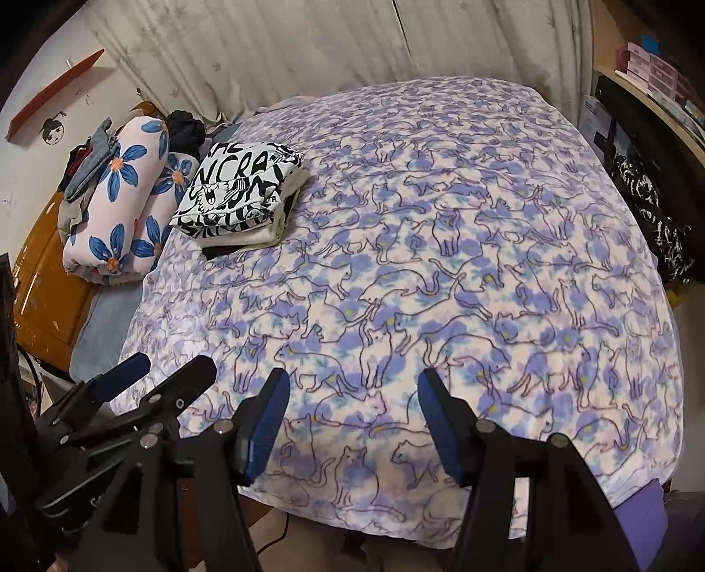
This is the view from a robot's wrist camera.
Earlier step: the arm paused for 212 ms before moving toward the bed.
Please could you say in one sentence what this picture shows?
It shows a bed with a cat-patterned cover and some folded fabrics on it, seen past black gripper fingers.
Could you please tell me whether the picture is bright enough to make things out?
Yes, it's bright enough.
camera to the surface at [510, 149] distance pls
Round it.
Maybe 0.55 m.
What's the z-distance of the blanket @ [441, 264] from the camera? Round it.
0.48 m.
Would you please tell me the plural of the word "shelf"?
Shelves
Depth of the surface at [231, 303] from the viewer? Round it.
Approximately 0.58 m.
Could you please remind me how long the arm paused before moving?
The arm paused for 212 ms.
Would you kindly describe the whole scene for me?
A bed is covered with a white and purple spread printed with outlines of cats. Folded fabrics and a rolled pink item with blue flowers sit toward the left, and pale curtains hang behind the bed. Dark gripper parts with blue pads reach in from the bottom and left edges.
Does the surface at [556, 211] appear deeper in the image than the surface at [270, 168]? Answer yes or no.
no
